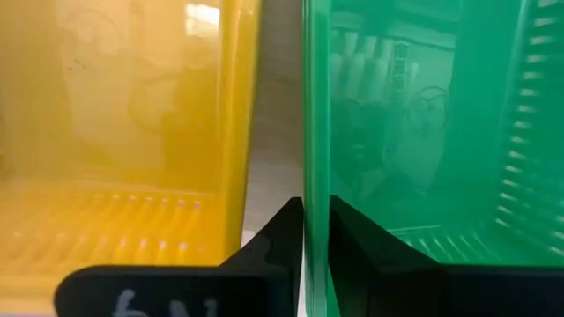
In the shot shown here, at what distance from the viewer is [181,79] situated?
13.6cm

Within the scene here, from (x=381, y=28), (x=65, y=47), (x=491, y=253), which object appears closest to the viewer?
(x=65, y=47)

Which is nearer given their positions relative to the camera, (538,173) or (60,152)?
(60,152)

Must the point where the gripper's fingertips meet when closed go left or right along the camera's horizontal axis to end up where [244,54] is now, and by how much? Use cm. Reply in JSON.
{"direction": "left", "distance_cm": 3.0}

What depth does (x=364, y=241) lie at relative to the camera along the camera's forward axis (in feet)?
0.23

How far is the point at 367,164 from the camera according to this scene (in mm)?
168

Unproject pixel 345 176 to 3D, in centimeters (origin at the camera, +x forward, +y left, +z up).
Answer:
(16.7, -3.5, -0.9)

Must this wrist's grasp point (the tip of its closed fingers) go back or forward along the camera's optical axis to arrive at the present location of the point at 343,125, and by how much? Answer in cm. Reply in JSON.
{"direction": "forward", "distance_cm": 5.0}

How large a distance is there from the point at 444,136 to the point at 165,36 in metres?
0.16

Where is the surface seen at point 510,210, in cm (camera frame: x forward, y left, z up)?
(18.1, -14.4, -3.2)

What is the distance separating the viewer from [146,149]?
0.14 metres

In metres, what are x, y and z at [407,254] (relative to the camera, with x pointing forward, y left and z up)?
(0.062, -0.027, -0.020)

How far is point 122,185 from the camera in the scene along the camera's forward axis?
5.82 inches

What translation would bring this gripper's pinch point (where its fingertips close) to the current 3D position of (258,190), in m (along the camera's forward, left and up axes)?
(0.072, 0.028, 0.000)

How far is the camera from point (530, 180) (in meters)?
0.17

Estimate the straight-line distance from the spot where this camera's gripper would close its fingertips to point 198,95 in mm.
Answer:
80

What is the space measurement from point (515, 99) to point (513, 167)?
0.138 ft

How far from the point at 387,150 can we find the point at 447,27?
0.242 ft

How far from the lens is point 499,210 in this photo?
0.613 feet

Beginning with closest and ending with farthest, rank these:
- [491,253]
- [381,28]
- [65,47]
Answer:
1. [65,47]
2. [381,28]
3. [491,253]

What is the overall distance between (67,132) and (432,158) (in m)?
0.20

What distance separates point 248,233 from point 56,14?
0.15 metres

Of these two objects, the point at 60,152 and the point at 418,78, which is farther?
the point at 418,78

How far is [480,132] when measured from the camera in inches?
6.89

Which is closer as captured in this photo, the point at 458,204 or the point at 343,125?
the point at 343,125

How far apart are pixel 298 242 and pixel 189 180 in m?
0.10

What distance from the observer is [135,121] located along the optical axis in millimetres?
139
